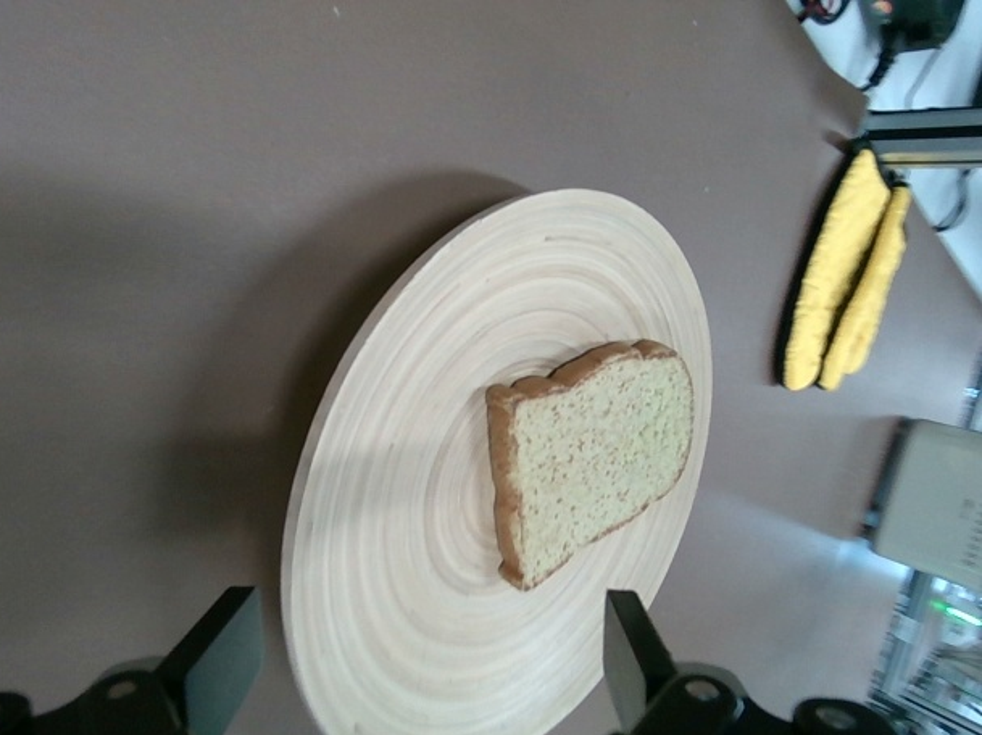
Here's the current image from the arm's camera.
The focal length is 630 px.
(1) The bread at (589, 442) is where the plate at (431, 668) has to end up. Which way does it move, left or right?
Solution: right
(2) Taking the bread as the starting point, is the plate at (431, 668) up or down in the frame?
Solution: down
